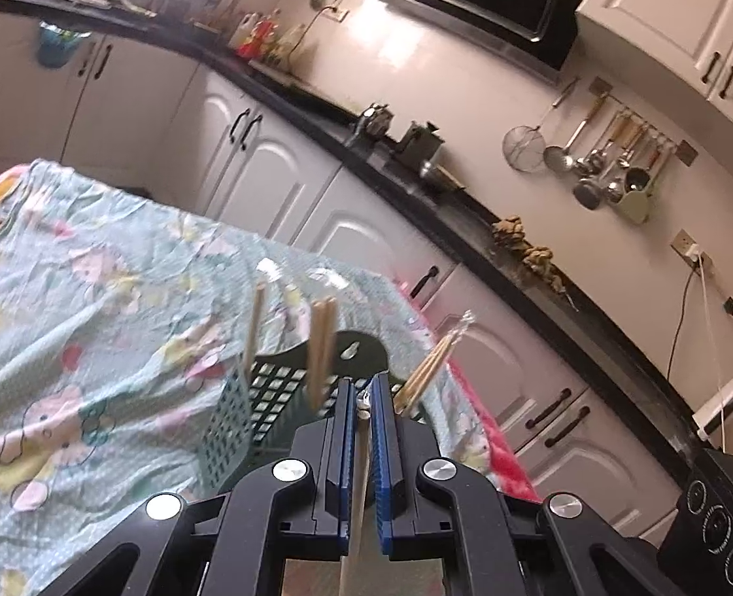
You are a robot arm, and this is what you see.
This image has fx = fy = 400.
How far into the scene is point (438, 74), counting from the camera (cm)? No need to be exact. It's about 137 cm away.
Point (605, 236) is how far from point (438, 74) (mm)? Around 856 mm.
